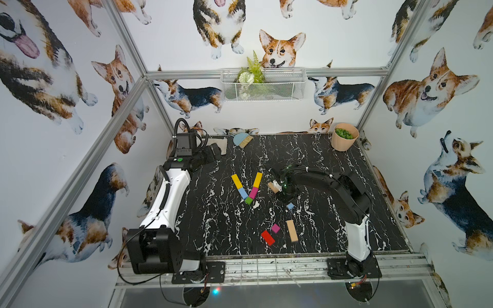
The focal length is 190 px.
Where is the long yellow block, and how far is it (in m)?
(259, 175), 1.042 m
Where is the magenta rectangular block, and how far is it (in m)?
(254, 192), 0.985 m
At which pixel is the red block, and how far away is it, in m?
(268, 238), 0.818 m
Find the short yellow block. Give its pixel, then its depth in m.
(238, 183), 1.004 m
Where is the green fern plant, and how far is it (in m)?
(254, 74), 0.835 m
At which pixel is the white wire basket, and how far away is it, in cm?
(281, 84), 86.1 cm
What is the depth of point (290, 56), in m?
0.907
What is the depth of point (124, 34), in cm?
78.4
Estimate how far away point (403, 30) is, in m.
0.825
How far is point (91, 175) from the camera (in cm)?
59.4
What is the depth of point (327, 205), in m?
0.936
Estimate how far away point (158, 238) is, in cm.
40.6
